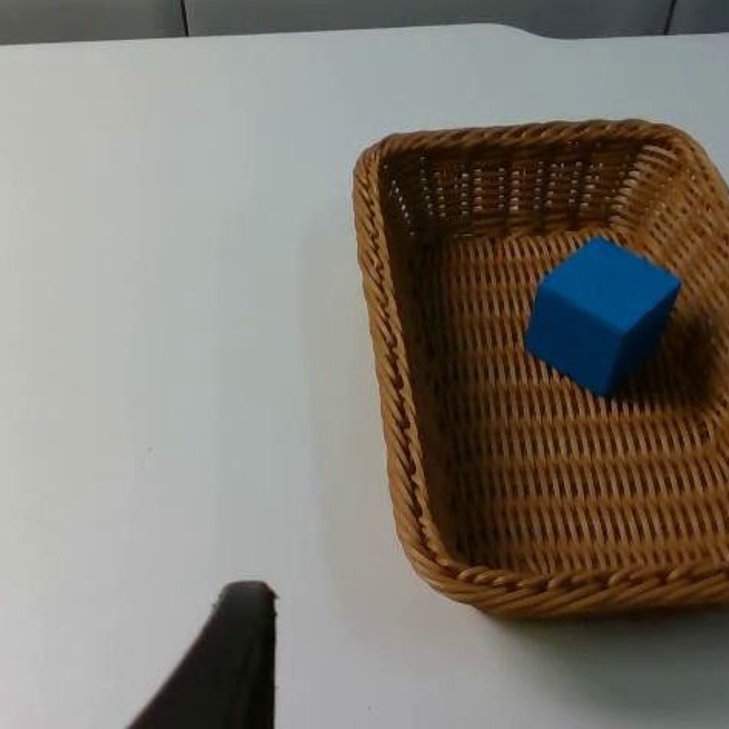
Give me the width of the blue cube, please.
roughly 68 millimeters
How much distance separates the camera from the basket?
roughly 449 millimeters
